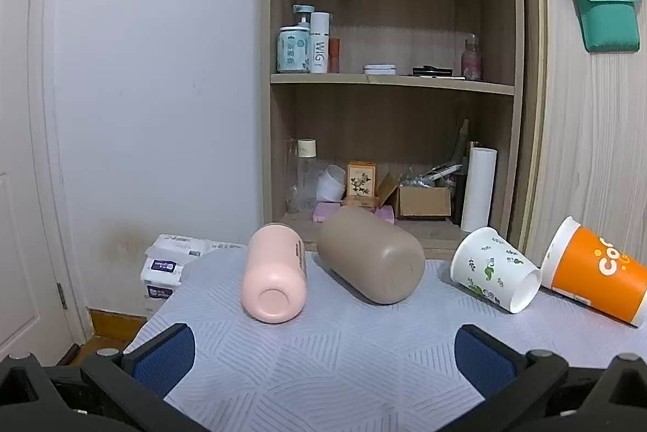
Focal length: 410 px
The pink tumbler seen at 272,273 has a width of 56 mm.
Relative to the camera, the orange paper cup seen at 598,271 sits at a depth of 350 mm.
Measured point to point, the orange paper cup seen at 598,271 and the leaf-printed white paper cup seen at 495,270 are 119 mm apart.
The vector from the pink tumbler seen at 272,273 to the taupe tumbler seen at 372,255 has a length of 95 mm.
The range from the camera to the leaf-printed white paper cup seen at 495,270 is 375 mm.
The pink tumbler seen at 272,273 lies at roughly 347 mm from the camera.
